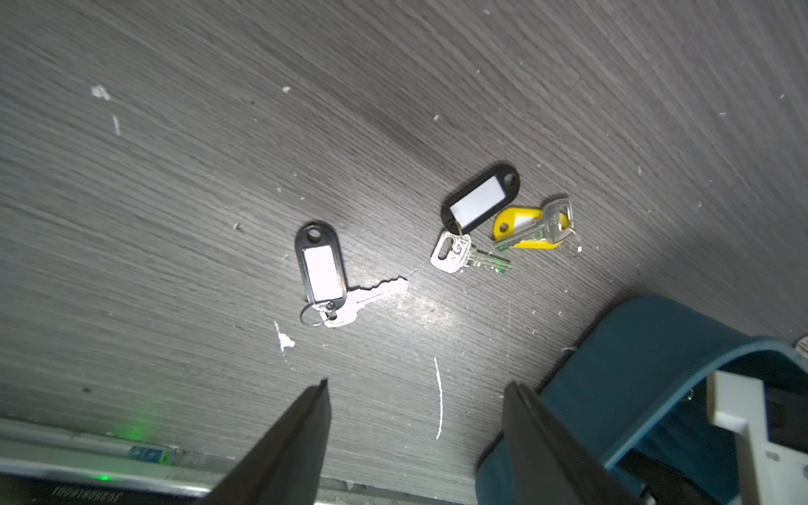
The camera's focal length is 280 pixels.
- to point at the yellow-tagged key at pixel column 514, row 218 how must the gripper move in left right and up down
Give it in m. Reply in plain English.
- 0.062m right and 0.026m up should do it.
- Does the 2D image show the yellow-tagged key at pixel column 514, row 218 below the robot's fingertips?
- No.
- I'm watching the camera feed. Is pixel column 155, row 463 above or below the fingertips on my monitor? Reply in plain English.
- Pixel column 155, row 463 appears below the fingertips in the image.
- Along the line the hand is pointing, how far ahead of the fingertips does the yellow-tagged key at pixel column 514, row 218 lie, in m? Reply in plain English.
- About 0.092m, forward only.
